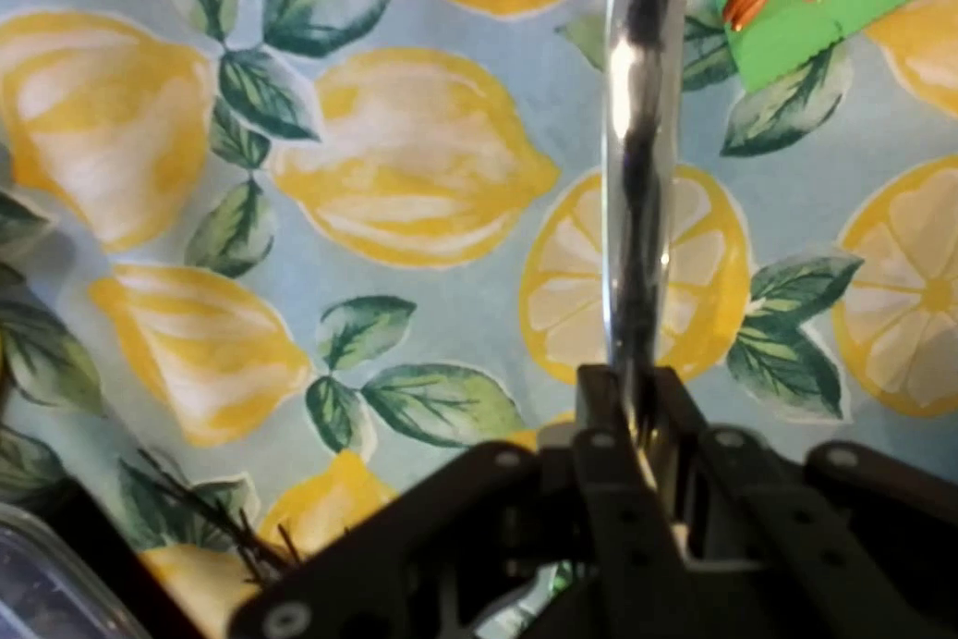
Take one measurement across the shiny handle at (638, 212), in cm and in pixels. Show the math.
Real size ≈ 1.5 cm
Opposite edges: (603, 210), (668, 214)
Size in the image = √((668 - 603)² + (214 - 210)²) = 65 px
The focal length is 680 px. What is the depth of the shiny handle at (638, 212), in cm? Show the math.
Distance = focal length · real size / size in the image = 680 · 1.5 / 65 = 15.7 cm
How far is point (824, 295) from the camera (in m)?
0.213
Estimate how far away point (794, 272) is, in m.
0.212
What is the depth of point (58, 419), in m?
0.244
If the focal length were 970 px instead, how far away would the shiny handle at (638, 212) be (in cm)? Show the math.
Distance = focal length · real size / size in the image = 970 · 1.5 / 65 = 22.4 cm
